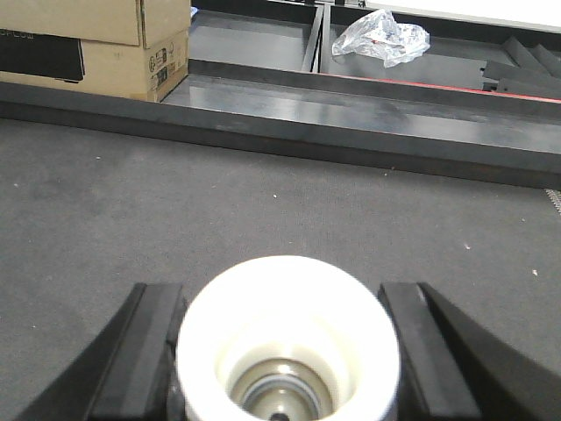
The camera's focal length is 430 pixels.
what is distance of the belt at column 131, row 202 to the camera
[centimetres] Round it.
It's about 69 centimetres away.
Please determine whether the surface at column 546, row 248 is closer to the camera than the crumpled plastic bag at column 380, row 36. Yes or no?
yes
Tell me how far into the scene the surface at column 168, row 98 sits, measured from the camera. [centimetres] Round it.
Around 92 centimetres.
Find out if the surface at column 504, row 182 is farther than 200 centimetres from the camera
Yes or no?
no
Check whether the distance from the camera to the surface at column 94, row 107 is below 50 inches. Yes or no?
yes
